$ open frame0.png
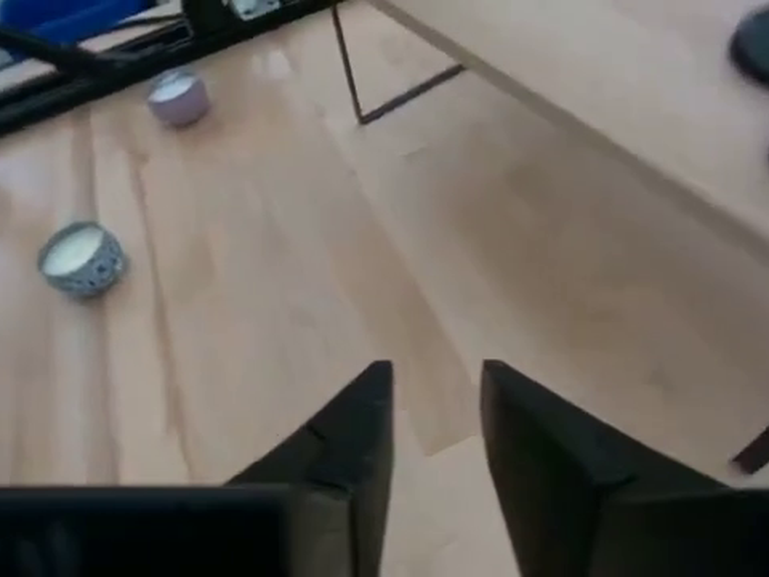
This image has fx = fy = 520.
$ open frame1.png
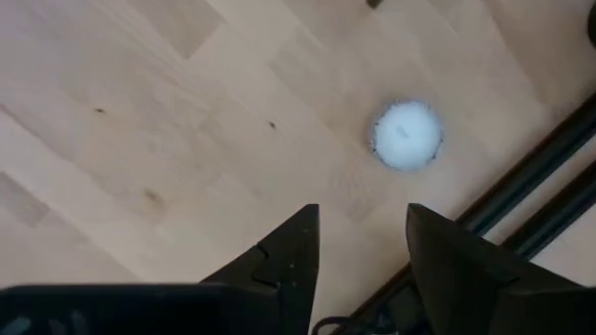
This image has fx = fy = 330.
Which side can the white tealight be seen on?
right
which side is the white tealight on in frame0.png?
left
